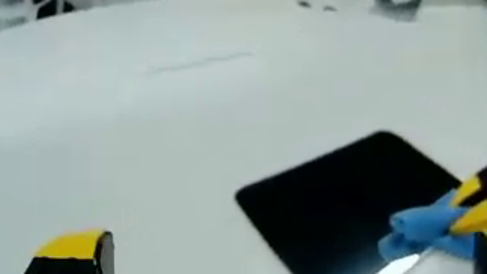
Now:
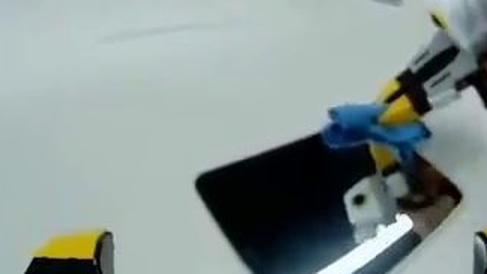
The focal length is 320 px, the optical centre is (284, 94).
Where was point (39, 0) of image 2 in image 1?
[64, 40]
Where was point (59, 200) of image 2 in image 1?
[112, 218]
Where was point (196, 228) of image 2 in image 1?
[238, 235]
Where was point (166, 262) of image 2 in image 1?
[213, 265]
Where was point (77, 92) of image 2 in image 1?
[119, 124]
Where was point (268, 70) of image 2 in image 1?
[293, 94]
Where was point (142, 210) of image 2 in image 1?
[189, 222]
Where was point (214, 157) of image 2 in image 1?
[250, 173]
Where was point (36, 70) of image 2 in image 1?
[77, 105]
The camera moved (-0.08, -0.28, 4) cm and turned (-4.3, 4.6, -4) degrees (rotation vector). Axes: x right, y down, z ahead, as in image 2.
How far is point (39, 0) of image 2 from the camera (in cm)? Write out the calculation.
Match in image 1: (64, 40)
Lens distortion: too large to triangulate
Depth by eye ≈ 55.4 cm
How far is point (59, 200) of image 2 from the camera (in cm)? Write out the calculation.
Match in image 1: (112, 218)
Lens distortion: too large to triangulate
Depth by eye ≈ 20.8 cm
